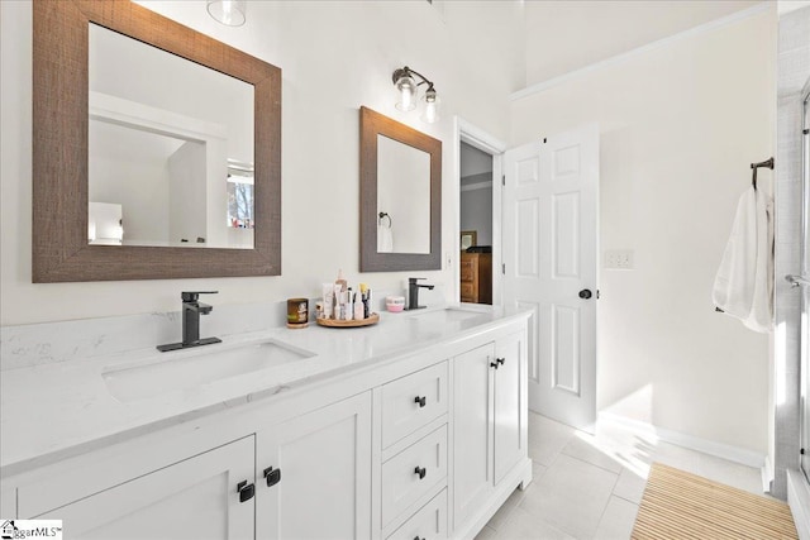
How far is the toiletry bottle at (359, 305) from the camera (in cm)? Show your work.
Endpoints: (359, 290), (359, 320)
True size: about 11.8 cm
Size in pixels = 320 - 290 = 30 px
Focal length: about 340 px
Depth = focal length * true size / size in pixels = 340 * 11.8 / 30 = 133.7 cm
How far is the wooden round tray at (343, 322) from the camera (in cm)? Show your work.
Endpoints: (317, 324), (380, 319)
True size: about 24.4 cm
Size in pixels = sqrt((380 - 317)^2 + (324 - 319)^2) = 63 px
Depth = focal length * true size / size in pixels = 340 * 24.4 / 63 = 131.7 cm
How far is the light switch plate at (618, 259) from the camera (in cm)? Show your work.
Endpoints: (603, 259), (634, 259)
True size: about 21.2 cm
Size in pixels = 634 - 603 = 31 px
Depth = focal length * true size / size in pixels = 340 * 21.2 / 31 = 232.5 cm
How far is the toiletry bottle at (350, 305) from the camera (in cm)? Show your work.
Endpoints: (350, 287), (348, 320)
True size: about 13.3 cm
Size in pixels = sqrt((350 - 348)^2 + (320 - 287)^2) = 33 px
Depth = focal length * true size / size in pixels = 340 * 13.3 / 33 = 137.0 cm
